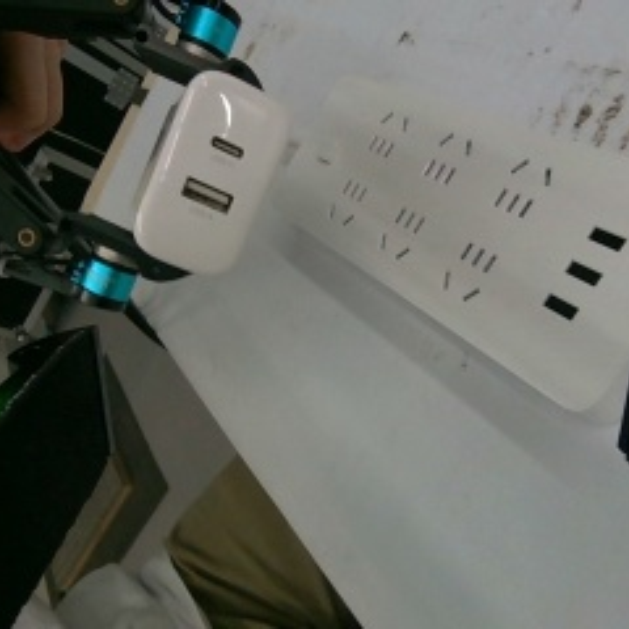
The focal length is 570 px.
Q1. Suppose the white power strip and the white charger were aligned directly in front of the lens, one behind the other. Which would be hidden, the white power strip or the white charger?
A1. the white power strip

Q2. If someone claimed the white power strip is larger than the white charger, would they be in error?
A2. no

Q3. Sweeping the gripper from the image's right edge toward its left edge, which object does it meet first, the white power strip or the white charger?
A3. the white power strip

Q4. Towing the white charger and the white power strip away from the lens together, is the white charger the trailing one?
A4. yes

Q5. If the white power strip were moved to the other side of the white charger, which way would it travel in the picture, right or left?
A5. left

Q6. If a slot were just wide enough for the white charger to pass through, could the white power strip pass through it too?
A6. no

